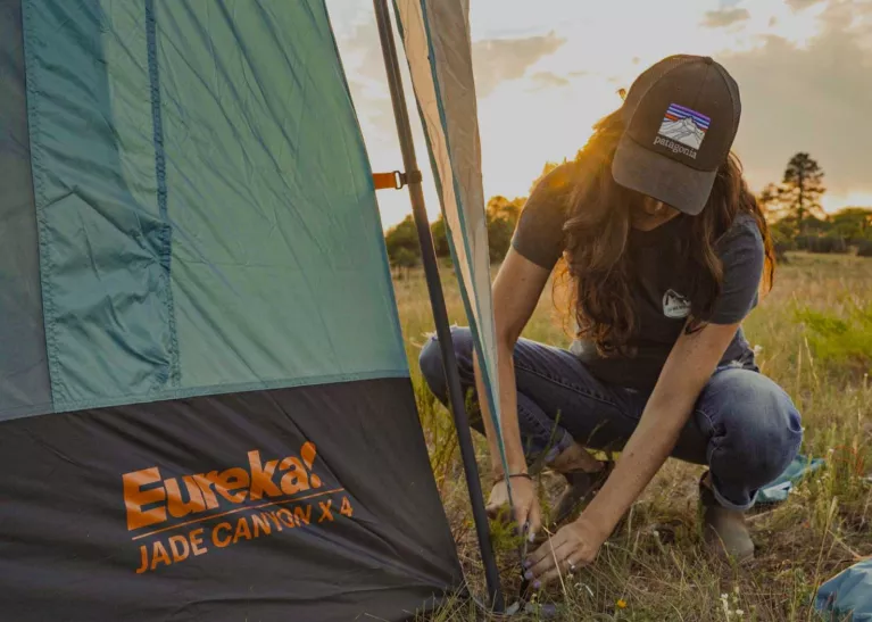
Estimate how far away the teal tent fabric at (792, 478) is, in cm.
277.0
